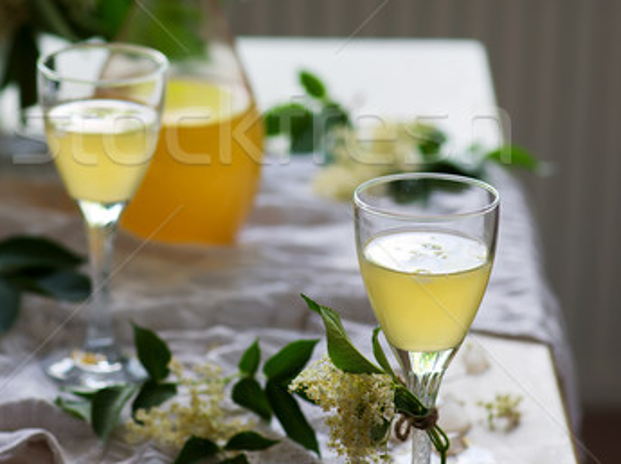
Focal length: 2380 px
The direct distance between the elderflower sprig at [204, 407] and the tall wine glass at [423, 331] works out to 133 mm.
